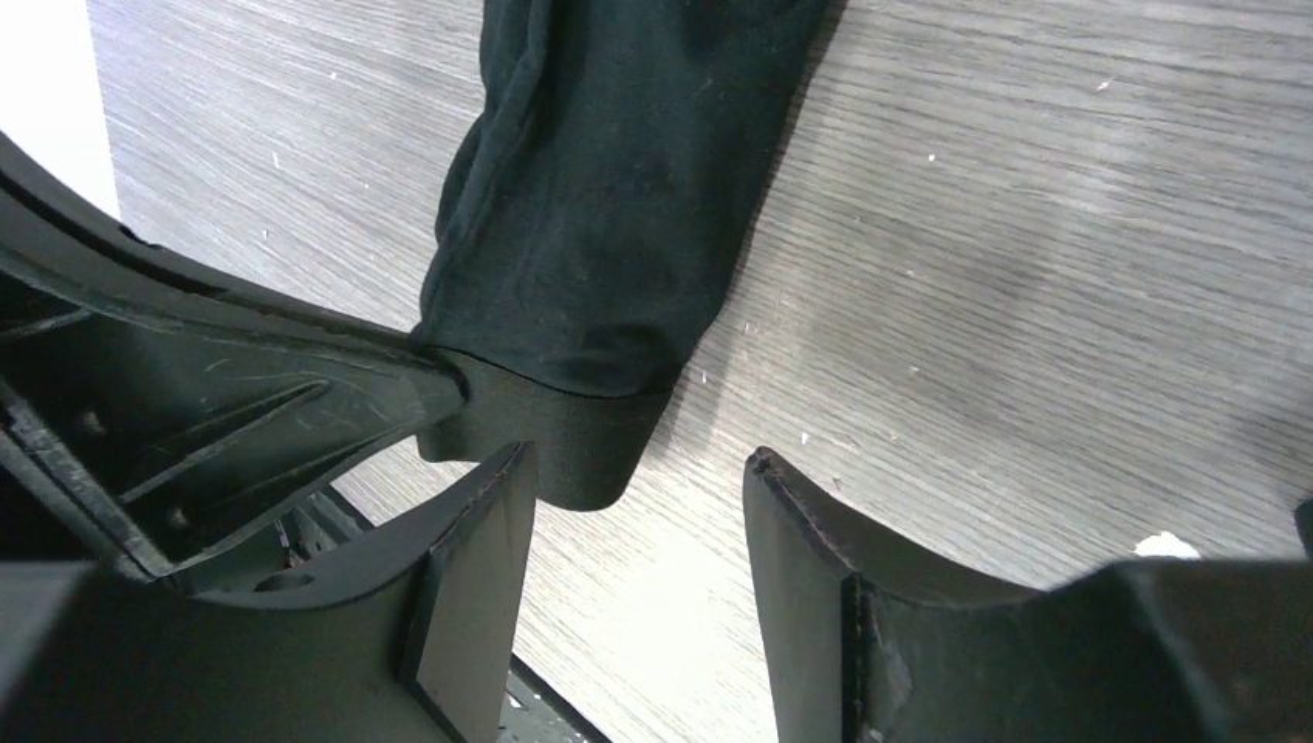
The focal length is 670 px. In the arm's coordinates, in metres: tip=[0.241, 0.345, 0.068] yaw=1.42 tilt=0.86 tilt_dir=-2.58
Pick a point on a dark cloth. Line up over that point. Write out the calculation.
Dark cloth: pixel (604, 189)
Where the gripper would land: (755, 401)
Error right in the image ≈ -0.024 m
Error up in the image ≈ 0.058 m
Image right, in the arm's axes = (cos(yaw), sin(yaw)) = (cos(1.42), sin(1.42)) = (0.150, 0.989)
Image up, in the arm's axes = (-sin(yaw), cos(yaw)) = (-0.989, 0.150)
Move = error right × image right + error up × image up = -0.024 × (0.150, 0.989) + 0.058 × (-0.989, 0.150) = (-0.061, -0.015) m
Target = tip + move = (0.241, 0.345) + (-0.061, -0.015) = (0.180, 0.330) m
Distance to move = √((-0.061)² + (-0.015)²) = 0.063 m
Lined up to begin with (within 0.02 m)? 0.063 ≥ 0.02, so no
